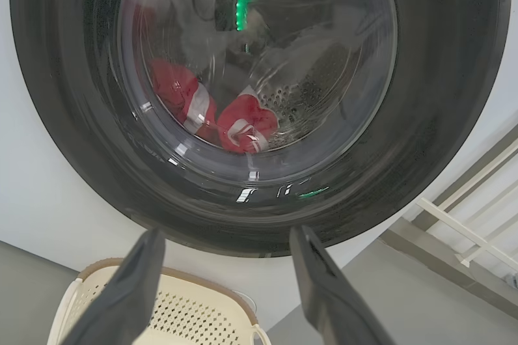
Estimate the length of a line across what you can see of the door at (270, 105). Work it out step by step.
Physical span ≈ 46.0 cm
Edge pixels: (34, 105), (483, 105)
Span in pixels = 483 - 34 = 449 px
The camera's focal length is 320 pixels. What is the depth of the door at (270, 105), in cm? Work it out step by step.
Depth = focal length × physical span / span in pixels = 320 × 46.0 / 449 = 32.8 cm
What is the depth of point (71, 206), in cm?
44.2
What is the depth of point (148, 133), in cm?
37.9
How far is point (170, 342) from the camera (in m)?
0.530
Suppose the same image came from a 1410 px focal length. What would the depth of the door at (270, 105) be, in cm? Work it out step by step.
Depth = focal length × physical span / span in pixels = 1410 × 46.0 / 449 = 144.5 cm
